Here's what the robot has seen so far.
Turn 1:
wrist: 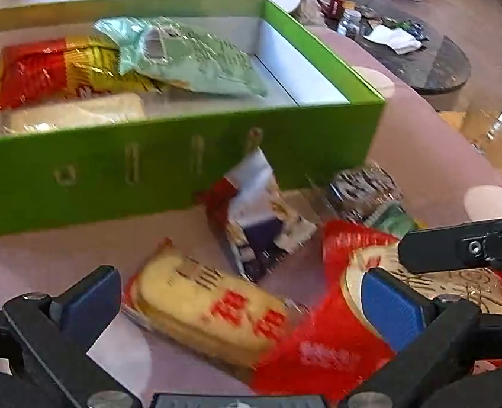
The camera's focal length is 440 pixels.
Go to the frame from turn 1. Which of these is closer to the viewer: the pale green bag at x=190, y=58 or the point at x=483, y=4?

pale green bag at x=190, y=58

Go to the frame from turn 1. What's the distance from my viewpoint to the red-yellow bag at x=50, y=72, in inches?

11.8

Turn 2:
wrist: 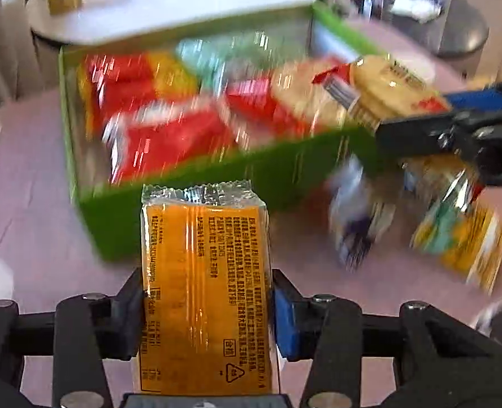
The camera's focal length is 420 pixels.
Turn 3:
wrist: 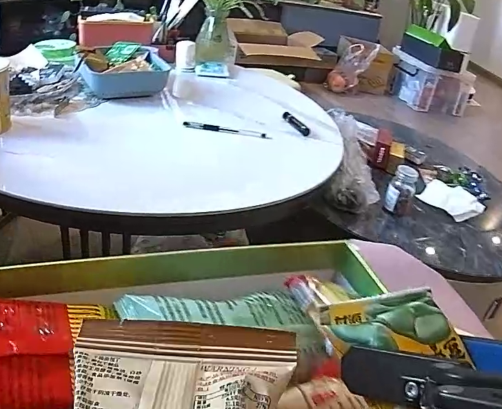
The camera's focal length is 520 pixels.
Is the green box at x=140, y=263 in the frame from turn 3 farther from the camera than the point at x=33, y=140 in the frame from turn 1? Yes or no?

Yes.

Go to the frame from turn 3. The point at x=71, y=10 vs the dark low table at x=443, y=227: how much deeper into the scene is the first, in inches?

42.2

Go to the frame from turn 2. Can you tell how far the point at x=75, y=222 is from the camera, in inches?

12.2

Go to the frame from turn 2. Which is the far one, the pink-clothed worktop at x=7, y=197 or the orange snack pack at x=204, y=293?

pink-clothed worktop

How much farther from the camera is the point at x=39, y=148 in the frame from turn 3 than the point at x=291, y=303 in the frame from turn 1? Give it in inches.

20.5

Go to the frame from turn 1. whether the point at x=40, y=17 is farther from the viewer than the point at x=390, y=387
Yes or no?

Yes.

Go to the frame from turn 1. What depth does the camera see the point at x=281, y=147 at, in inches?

10.4

